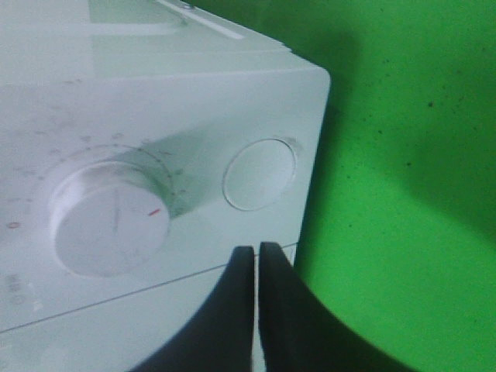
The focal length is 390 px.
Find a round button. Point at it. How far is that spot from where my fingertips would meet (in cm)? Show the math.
Where the fingertips would meet: pixel (248, 272), depth ≈ 12.0 cm
Round button: pixel (260, 174), depth ≈ 16.3 cm
Ahead = object depth − fingertip depth = 16.3 − 12.0 = 4.3 cm
Right of the fingertips ≈ 0.5 cm
Down from the fingertips ≈ -3.0 cm
Total distance = √(ahead² + right² + down²) = √(4.3² + 0.5² + (-3.0)²) = 5.3 cm
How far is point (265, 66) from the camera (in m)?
0.152
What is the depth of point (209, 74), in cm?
13.7
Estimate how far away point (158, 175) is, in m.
0.141
